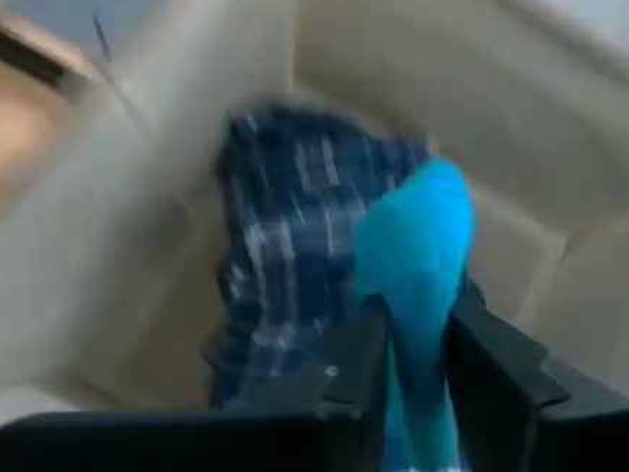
Is the spot at (375, 55) nearer the camera than the teal sock at (414, 334), or is it the reverse?
=> The teal sock at (414, 334).
distance from the spot at (375, 55) to the teal sock at (414, 334)? A rough figure will do.
=> Approximately 26 cm.
What is the distance between the camera and the spot at (573, 266)? A rough figure will do.
=> It's roughly 35 cm from the lens.
how far is the spot at (121, 360) from the spot at (308, 279) in real life
A rough figure will do.
=> Roughly 17 cm.
Which is nearer in depth, the spot at (308, 279) or the spot at (121, 360)?
=> The spot at (308, 279) is nearer.
Find the distance between the spot at (385, 26) and the camera. A rough figure will do.
=> That's 29 cm.
Could you figure out which of the spot at (554, 89) and the spot at (436, 92) is farther away?
=> I think the spot at (436, 92).
